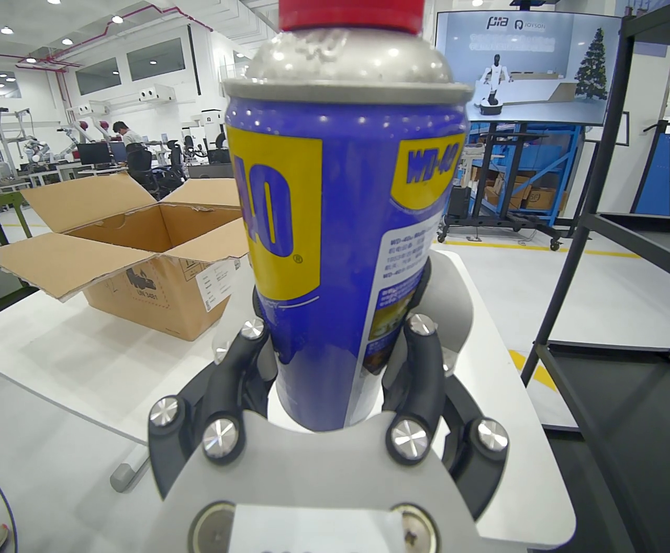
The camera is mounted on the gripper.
the point at (473, 5) camera range: 1.6 meters
the point at (557, 79) z distance from camera: 1.6 meters
the point at (481, 33) camera distance: 1.6 meters
the point at (532, 152) camera range: 2.1 meters
